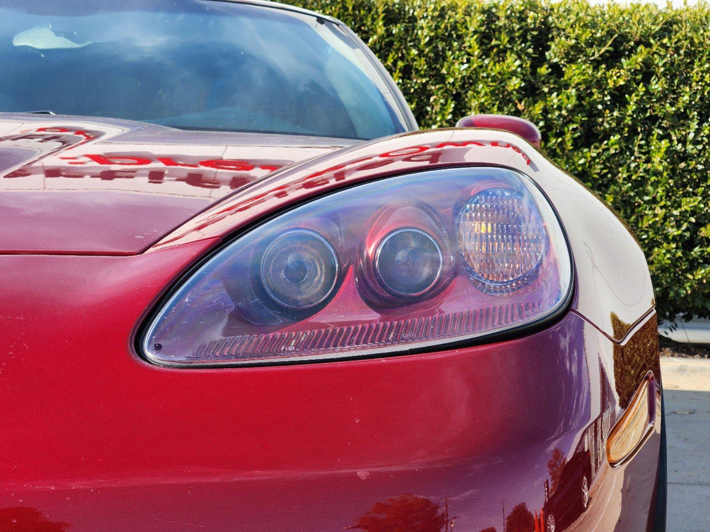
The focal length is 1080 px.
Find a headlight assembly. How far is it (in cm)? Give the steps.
Location: (372, 274)
Endpoints: (144, 330), (560, 231)
Apparent size = √((560 − 144)² + (330 − 231)²) = 428 px
Real size ≈ 43.1 cm
Distance = focal length × real size / apparent size = 1080 × 43.1 / 428 = 108.8 cm
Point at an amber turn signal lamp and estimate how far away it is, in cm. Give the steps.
Location: (633, 424)
Endpoints: (612, 466), (655, 378)
Apparent size = √((655 − 612)² + (466 − 378)²) = 98 px
Real size ≈ 10.7 cm
Distance = focal length × real size / apparent size = 1080 × 10.7 / 98 = 117.9 cm
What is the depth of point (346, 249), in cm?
110.2
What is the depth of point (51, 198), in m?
1.127
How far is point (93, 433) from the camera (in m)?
0.991
